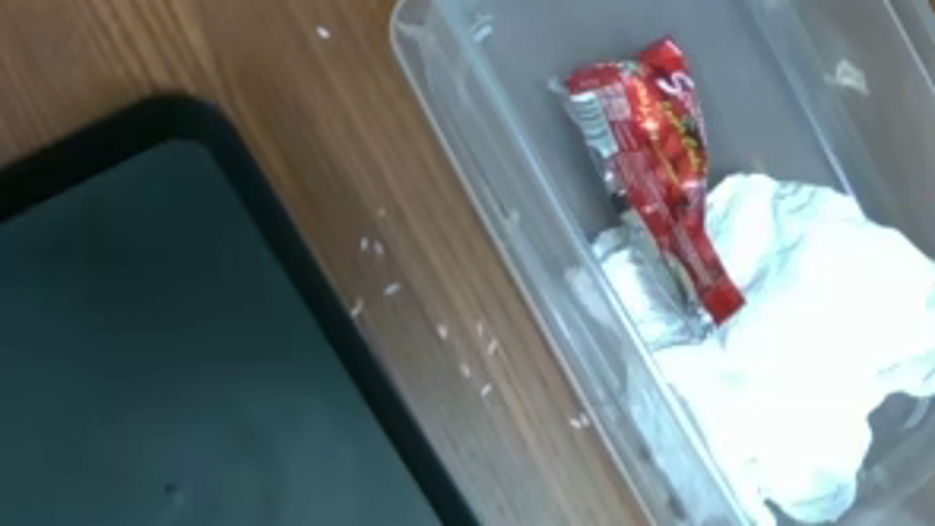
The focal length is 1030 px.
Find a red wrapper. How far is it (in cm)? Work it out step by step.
Location: (632, 96)
Endpoints: (619, 61), (710, 314)
Size in pixels = sqrt((710 - 619)**2 + (314 - 61)**2) = 269 px
Physical size ~ 12.4 cm
Depth = focal length * physical size / size in pixels = 1030 * 12.4 / 269 = 47.5 cm
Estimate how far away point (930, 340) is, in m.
0.480
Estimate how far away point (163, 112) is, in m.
0.419
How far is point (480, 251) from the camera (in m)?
0.465
